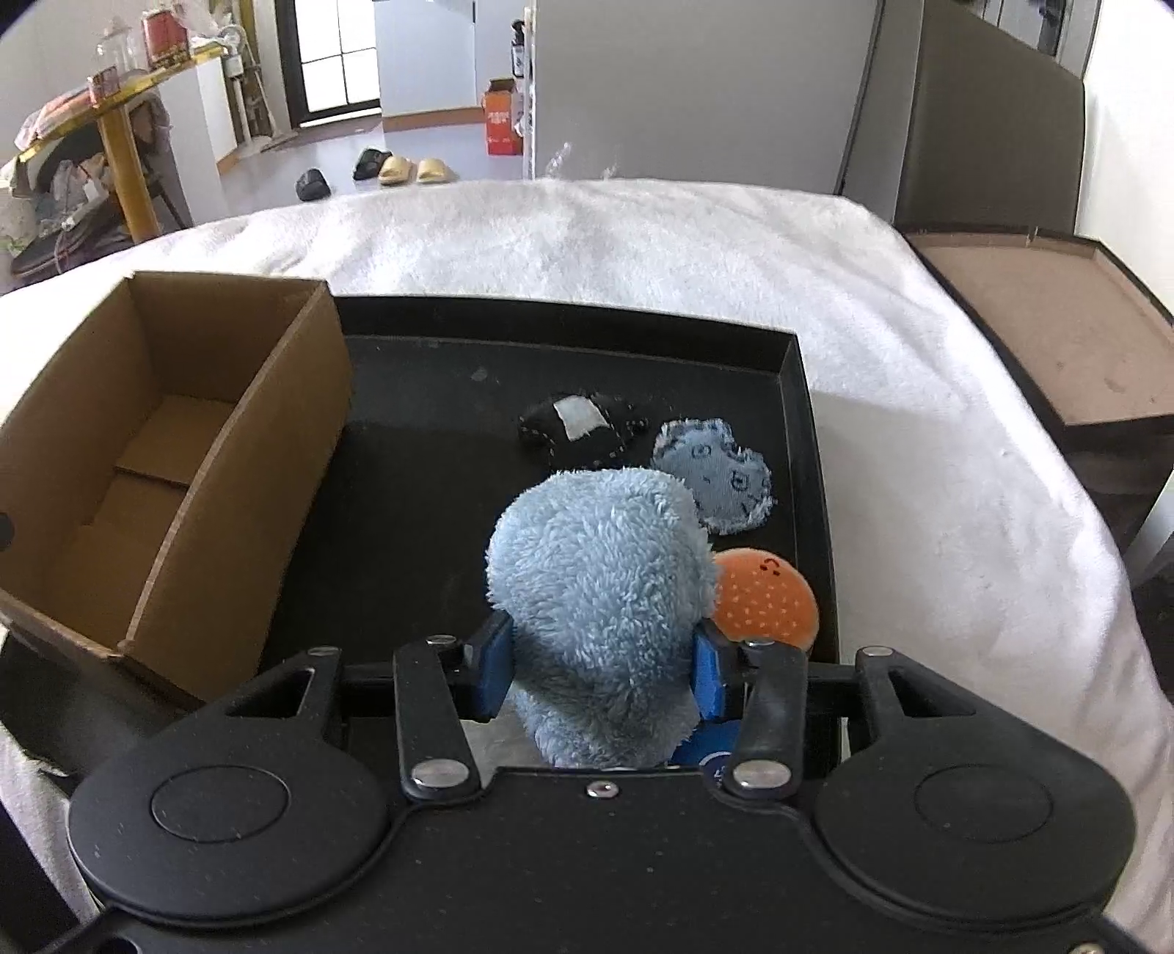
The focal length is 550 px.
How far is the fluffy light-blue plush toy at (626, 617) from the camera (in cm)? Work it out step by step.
True span ≈ 4.4 cm
Endpoints: (512, 620), (707, 616)
Span in the image = √((707 - 512)² + (620 - 616)²) = 195 px
Distance from the camera = focal length · true span / span in the image = 550 · 4.4 / 195 = 12.4 cm
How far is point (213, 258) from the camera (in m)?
0.43
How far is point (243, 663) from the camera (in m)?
0.16
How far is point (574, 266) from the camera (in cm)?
39.7
